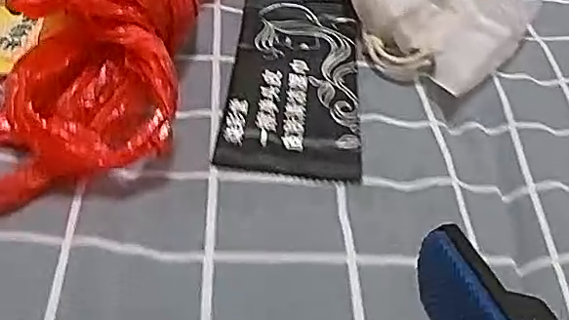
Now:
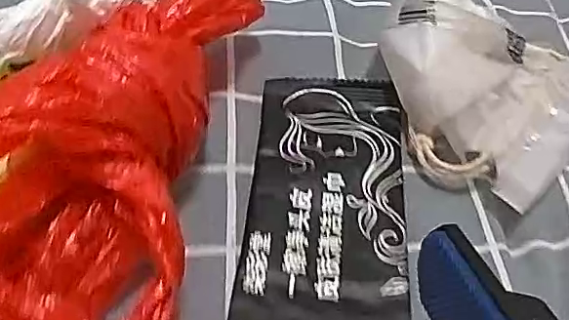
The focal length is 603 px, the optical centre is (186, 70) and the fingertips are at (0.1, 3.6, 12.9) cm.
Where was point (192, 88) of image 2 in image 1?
out of view
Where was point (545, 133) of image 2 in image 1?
[475, 35]
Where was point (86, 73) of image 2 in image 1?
out of view
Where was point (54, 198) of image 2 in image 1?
[76, 59]
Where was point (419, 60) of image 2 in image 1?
out of view
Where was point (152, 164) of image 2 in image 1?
[154, 33]
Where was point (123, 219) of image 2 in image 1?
[131, 69]
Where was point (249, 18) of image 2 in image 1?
out of view
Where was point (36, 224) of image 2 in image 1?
[61, 80]
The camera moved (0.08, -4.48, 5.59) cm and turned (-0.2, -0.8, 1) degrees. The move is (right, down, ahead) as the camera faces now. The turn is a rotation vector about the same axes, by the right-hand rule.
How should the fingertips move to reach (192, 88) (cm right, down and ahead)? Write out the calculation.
Match in image 1: out of view, so can't triangulate
Depth ≈ 20.3 cm
Right of the camera = (x - centre x) × depth / focal length = (192 - 186) × 20.3 / 603 = 0.2 cm
Down from the camera = (y - centre y) × depth / focal length = (88 - 70) × 20.3 / 603 = 0.6 cm
Offset = (right, down, depth) - fingertips = (0.2, 0.6, 20.3) - (0.1, 3.6, 12.9) = (0.1, -3.0, 7.4) cm
If I closed now, would that point be between the fingertips? no
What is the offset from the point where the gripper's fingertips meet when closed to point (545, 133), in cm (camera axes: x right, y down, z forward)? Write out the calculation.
Match in image 1: (475, 35)
Lens distortion: too large to triangulate
Depth ≈ 20.8 cm
Right of the camera ≈ 14.3 cm
Down from the camera ≈ 2.5 cm
Offset = (right, down, depth) - fingertips = (14.3, 2.5, 20.8) - (0.1, 3.6, 12.9) = (14.2, -1.1, 7.9) cm
If I closed now, would that point be between the fingertips? no
